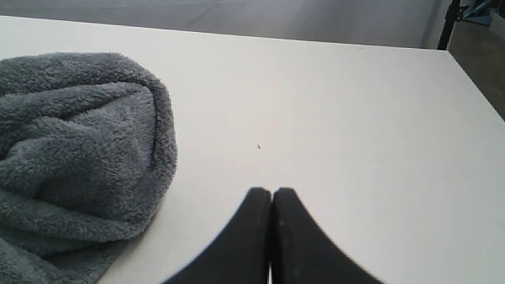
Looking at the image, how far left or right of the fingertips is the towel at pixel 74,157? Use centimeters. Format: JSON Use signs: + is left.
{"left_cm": 11.3}
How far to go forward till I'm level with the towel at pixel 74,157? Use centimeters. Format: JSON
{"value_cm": 12.3}
